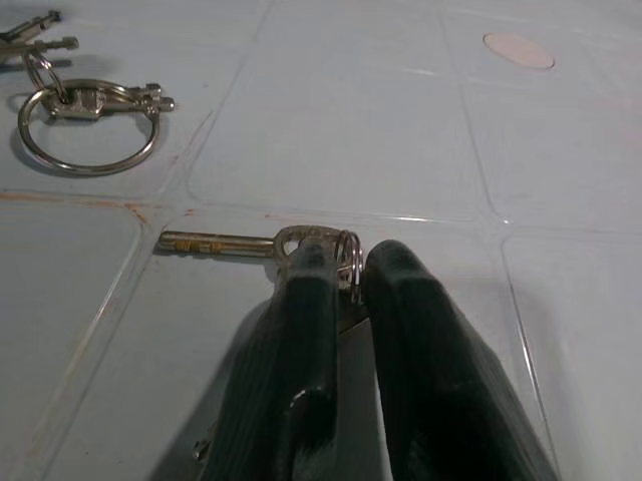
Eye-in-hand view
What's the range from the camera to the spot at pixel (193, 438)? Around 0.088 m.
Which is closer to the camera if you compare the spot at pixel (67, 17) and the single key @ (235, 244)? The single key @ (235, 244) is in front.
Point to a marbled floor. I'd need a view that shows the marbled floor, and this one doesn't.
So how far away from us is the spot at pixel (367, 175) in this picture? About 0.148 m.
